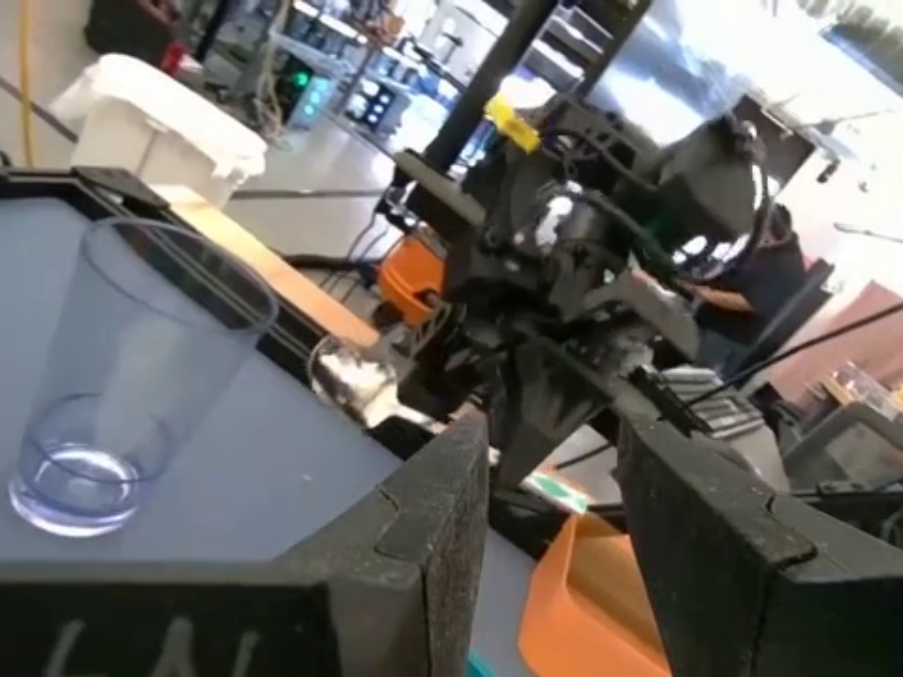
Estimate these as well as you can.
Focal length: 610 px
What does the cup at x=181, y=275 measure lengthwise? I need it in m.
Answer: 0.164 meters
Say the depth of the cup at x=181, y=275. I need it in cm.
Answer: 30.3 centimeters
